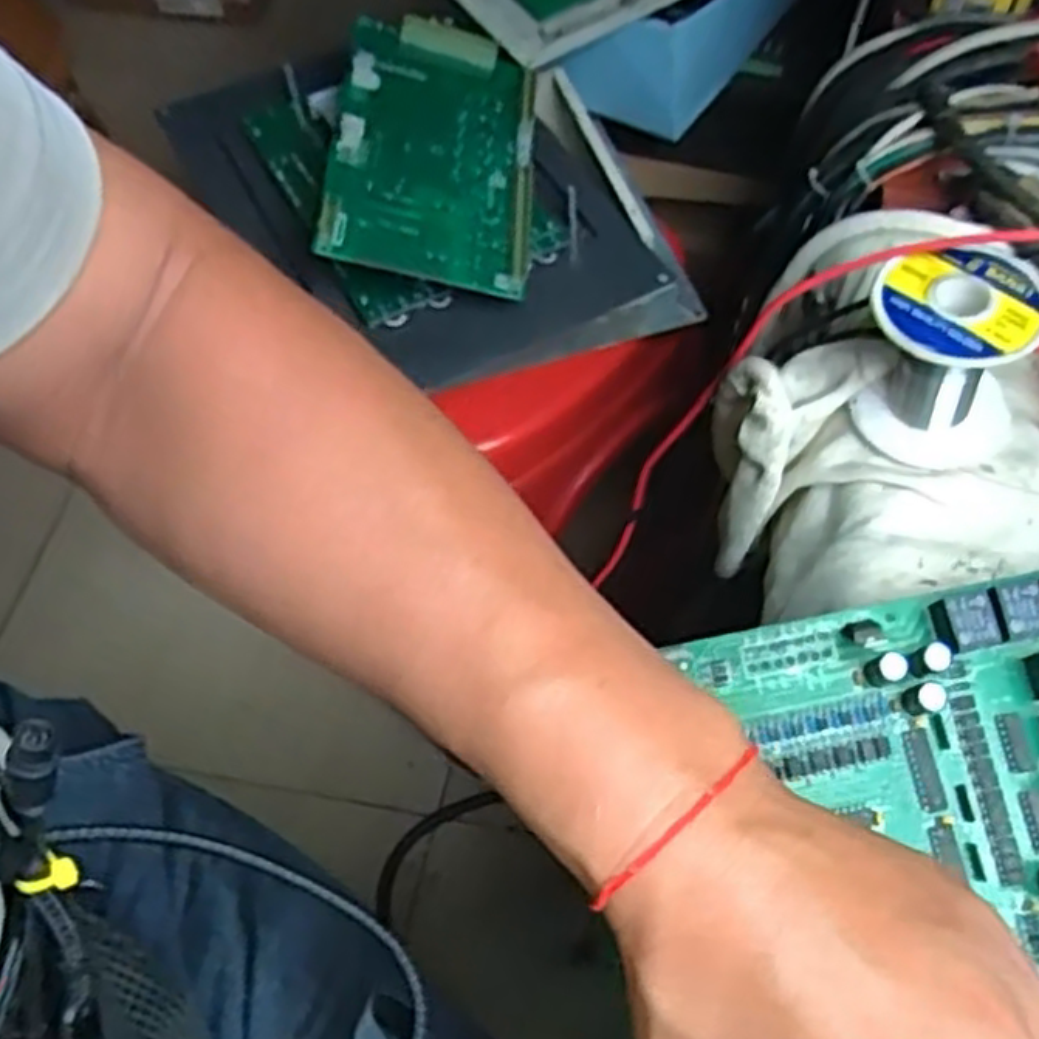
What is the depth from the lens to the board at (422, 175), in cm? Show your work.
Opposite edges: (422, 17), (422, 282)
True size across the line of sight: about 16.1 cm
Apparent size = 282 - 17 = 265 px
Focal length: about 1030 px
Depth = focal length * true size / apparent size = 1030 * 16.1 / 265 = 62.6 cm
